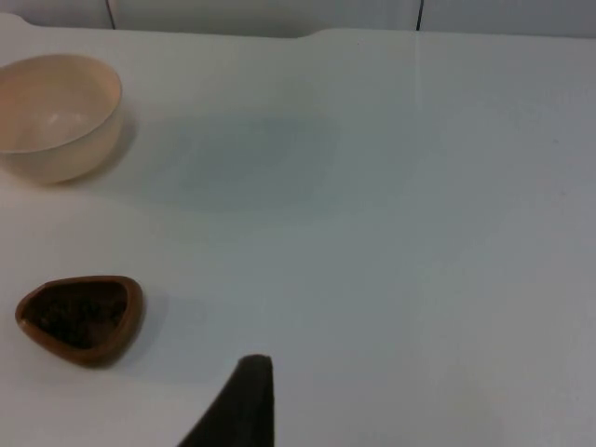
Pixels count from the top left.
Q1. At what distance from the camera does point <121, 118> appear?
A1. Somewhere near 21.7 in.

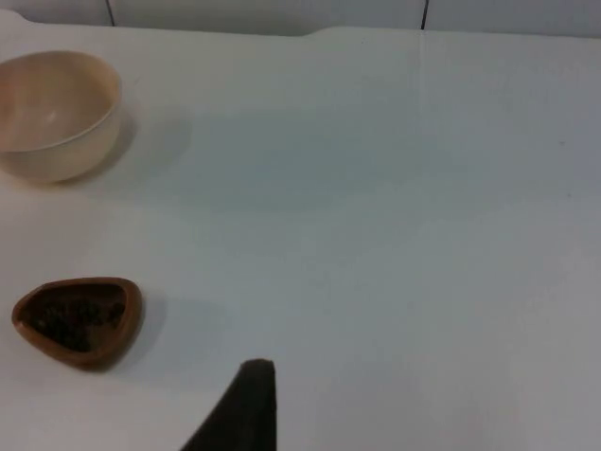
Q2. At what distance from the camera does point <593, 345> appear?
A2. Somewhere near 17.0 in.

